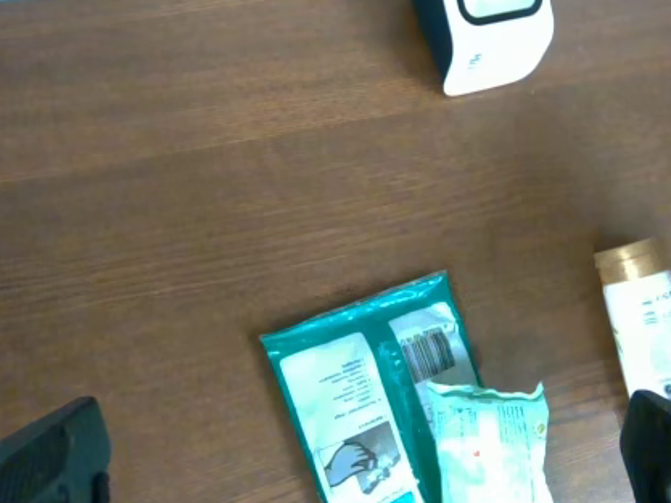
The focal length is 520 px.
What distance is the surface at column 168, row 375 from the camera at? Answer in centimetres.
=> 35.8 centimetres from the camera.
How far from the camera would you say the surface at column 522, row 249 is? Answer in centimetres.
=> It's 41.1 centimetres away.
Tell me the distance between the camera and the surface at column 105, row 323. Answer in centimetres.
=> It's about 36.2 centimetres away.
